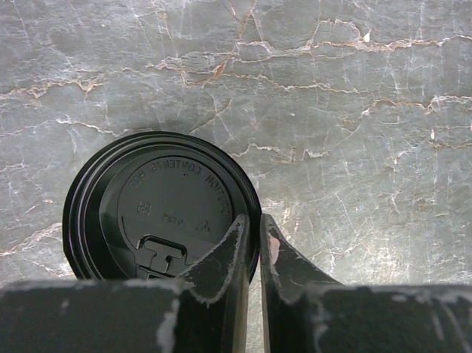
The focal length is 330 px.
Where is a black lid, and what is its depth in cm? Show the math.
Position in the image: (160, 191)
Edges: (64, 206), (258, 204)
Size in the image = √((258 − 64)² + (206 − 204)²) = 194 px
Actual size ≈ 9.0 cm
Depth = focal length × actual size ÷ size in the image = 330 × 9.0 ÷ 194 = 15.3 cm
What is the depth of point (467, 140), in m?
0.23
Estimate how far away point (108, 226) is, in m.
0.15
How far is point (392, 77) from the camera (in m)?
0.21
